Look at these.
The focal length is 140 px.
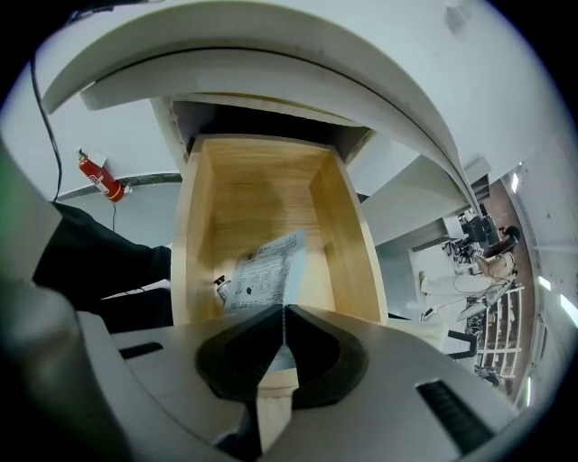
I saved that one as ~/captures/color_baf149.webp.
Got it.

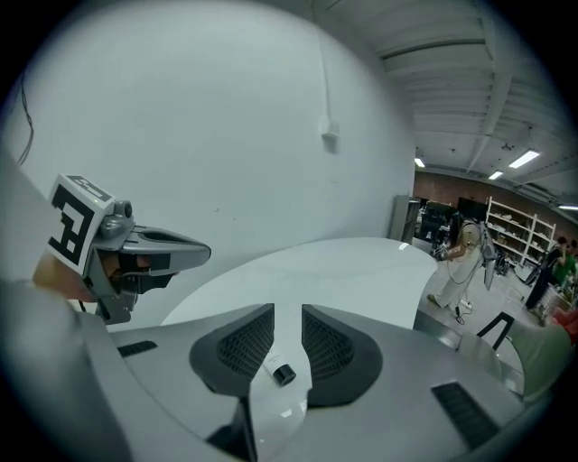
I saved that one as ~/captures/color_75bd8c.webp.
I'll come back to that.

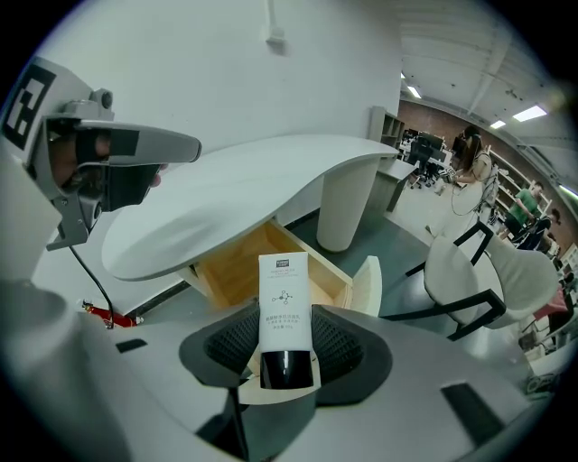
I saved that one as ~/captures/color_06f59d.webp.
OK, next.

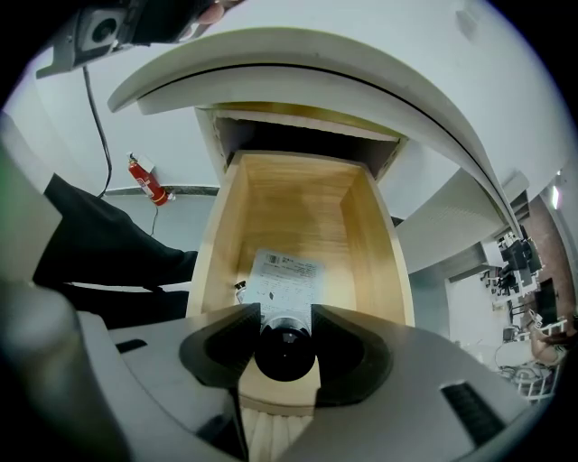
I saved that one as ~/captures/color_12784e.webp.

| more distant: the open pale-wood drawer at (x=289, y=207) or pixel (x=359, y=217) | The open pale-wood drawer at (x=289, y=207). |
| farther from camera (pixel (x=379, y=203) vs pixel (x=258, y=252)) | Pixel (x=258, y=252). |
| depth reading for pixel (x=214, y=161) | 18.1 cm. |
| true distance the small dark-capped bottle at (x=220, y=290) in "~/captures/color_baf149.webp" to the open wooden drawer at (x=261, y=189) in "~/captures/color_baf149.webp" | 18.8 cm. |
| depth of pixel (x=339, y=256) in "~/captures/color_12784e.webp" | 22.9 cm. |
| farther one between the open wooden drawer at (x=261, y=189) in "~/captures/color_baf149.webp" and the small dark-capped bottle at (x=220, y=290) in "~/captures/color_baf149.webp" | The open wooden drawer. |
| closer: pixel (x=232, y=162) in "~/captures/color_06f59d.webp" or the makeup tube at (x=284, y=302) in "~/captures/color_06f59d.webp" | The makeup tube at (x=284, y=302) in "~/captures/color_06f59d.webp". |
